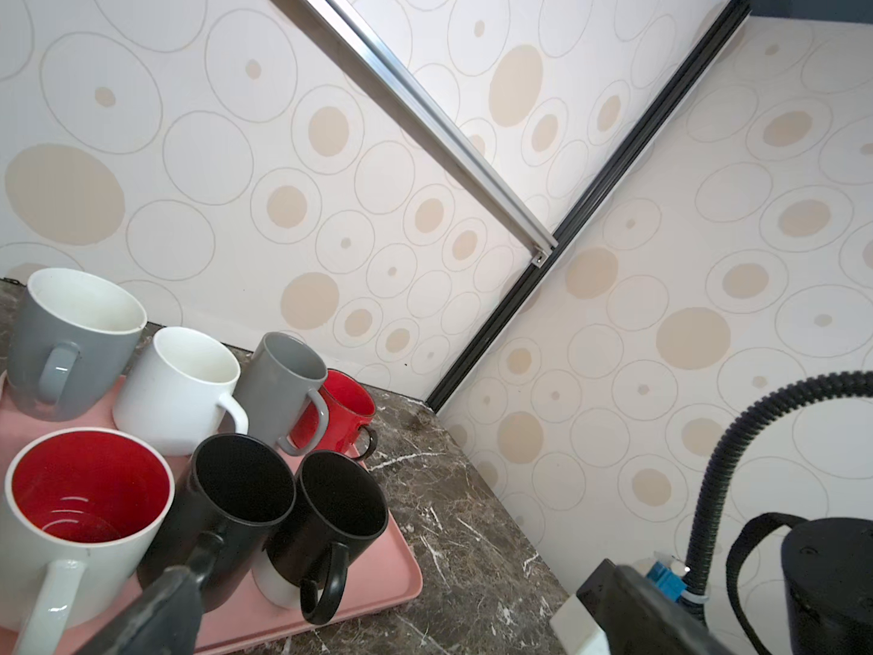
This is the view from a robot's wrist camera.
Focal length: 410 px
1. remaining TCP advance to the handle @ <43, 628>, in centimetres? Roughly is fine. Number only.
6
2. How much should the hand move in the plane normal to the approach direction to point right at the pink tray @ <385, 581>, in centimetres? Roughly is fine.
1 to the left / 31 down
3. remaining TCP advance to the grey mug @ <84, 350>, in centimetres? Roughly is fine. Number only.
22
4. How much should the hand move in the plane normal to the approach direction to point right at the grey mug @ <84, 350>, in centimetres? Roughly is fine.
23 to the left / 4 down
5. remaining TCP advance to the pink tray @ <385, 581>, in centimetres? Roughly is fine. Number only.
23
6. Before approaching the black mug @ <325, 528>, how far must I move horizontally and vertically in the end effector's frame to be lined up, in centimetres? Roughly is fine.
5 to the left / 15 down
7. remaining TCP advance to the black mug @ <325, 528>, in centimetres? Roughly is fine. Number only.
16
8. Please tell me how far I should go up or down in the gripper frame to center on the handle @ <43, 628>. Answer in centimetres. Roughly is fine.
11 down
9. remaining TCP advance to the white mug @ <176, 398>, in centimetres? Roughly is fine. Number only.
25
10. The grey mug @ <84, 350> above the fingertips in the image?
yes
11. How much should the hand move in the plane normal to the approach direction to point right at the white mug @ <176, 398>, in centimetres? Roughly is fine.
19 to the left / 10 down
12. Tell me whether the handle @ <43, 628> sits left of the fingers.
yes
